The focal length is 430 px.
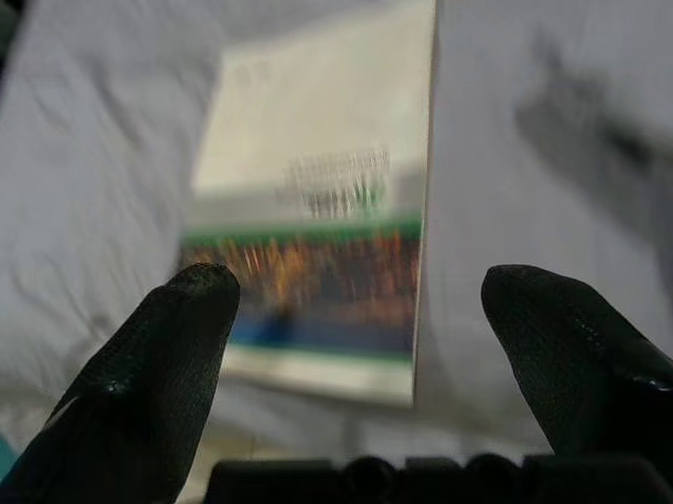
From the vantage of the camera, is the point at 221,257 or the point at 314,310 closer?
the point at 314,310

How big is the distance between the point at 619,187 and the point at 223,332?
0.177 metres

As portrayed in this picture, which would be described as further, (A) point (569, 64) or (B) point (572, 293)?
(A) point (569, 64)

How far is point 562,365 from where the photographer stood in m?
0.071

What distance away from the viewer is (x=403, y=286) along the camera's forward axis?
9.08 inches

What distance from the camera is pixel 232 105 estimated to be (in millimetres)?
341

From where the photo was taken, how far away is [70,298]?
38.2 centimetres

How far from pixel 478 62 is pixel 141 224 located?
286 millimetres

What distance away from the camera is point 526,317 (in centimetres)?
8.3

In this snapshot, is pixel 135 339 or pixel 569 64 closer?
pixel 135 339

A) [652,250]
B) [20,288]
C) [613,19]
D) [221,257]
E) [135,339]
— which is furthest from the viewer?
[20,288]

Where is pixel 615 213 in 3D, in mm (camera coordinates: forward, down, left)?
(180, -15, -120)

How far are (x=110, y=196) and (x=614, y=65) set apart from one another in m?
0.391

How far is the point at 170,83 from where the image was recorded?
0.393 meters

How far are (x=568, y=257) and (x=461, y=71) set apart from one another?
12.5 centimetres

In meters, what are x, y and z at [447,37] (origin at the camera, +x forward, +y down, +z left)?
(0.257, -0.129, -0.068)

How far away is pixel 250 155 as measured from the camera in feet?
1.032

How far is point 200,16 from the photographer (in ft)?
1.324

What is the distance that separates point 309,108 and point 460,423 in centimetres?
22.0

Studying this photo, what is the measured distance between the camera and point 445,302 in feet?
0.707

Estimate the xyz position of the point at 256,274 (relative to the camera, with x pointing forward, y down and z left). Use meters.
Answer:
(0.285, 0.017, 0.053)

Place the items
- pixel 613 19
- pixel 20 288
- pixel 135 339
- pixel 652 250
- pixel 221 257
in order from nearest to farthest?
pixel 135 339, pixel 652 250, pixel 613 19, pixel 221 257, pixel 20 288

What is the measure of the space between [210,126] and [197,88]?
51 mm
